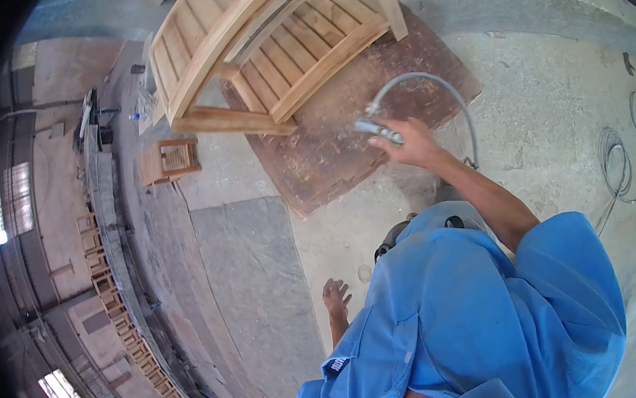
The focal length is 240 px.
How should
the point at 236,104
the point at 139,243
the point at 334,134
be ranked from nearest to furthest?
1. the point at 334,134
2. the point at 236,104
3. the point at 139,243

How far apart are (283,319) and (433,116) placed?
1.908m

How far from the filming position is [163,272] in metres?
2.904

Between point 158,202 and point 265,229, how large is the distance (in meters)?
1.907

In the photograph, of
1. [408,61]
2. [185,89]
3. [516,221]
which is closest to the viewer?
[516,221]

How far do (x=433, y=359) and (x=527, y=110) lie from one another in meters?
1.337

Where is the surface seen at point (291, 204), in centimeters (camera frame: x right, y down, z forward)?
(-9.2, 1.7, 81.9)

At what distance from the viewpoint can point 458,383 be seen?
118 mm

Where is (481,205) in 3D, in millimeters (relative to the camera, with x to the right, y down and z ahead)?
(260, 7, 317)

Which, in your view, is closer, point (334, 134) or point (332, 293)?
point (332, 293)

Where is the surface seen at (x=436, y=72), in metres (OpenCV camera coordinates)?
(0.313, -0.351, 0.524)

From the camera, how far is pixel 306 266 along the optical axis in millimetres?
1639

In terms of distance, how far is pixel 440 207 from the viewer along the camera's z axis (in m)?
0.537

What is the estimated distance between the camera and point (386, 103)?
614 millimetres

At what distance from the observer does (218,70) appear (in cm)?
64.6

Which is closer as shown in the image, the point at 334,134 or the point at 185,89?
the point at 185,89

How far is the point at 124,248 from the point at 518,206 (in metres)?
4.626

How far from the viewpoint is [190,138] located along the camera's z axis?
1.904 meters

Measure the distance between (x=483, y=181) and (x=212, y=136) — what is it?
1.983m

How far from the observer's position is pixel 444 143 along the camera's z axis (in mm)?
1097

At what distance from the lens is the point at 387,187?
128.7 cm

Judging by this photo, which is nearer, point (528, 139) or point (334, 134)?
point (334, 134)

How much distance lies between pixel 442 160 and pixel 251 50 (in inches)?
25.70
